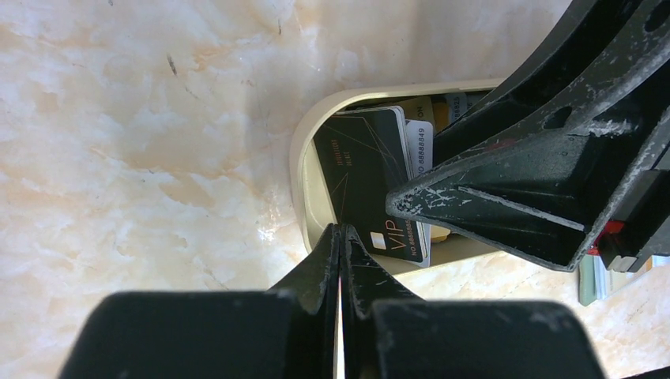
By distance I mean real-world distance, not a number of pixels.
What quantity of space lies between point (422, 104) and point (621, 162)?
0.297 ft

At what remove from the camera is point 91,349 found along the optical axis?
0.030 metres

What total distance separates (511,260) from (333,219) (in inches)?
6.31

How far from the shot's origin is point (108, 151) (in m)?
0.170

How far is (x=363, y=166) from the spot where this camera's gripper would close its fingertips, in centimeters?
4.3

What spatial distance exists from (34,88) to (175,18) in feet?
0.234

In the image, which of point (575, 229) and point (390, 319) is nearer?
point (390, 319)

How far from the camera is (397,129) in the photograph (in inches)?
6.10

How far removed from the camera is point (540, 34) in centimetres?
21.4

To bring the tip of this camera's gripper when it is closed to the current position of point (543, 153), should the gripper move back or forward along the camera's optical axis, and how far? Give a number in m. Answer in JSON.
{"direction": "back", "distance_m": 0.031}

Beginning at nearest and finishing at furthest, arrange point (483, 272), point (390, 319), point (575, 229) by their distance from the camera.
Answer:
point (390, 319)
point (575, 229)
point (483, 272)

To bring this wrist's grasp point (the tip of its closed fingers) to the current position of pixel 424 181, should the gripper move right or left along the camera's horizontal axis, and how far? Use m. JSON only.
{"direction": "right", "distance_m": 0.034}

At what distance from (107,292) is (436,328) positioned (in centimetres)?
22.0

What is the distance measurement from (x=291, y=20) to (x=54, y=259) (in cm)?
17.7

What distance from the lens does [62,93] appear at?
157mm

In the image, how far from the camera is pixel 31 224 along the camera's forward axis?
171mm

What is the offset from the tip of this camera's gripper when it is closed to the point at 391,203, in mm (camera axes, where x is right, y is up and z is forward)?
(23, 13, 3)

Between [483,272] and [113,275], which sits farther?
[483,272]

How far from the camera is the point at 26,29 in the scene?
0.147 m

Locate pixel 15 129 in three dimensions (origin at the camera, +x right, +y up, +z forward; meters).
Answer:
(-0.151, 0.028, 0.157)

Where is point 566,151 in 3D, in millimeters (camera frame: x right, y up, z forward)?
(77, 13, 116)

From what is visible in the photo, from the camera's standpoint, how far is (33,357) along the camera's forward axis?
0.194 meters

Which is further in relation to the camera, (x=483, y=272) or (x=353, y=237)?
(x=483, y=272)

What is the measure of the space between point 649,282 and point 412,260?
311 millimetres

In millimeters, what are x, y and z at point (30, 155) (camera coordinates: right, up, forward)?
(-149, 16, 162)

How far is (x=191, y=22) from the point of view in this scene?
0.162 meters

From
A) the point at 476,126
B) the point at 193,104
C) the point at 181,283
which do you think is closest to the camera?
the point at 476,126
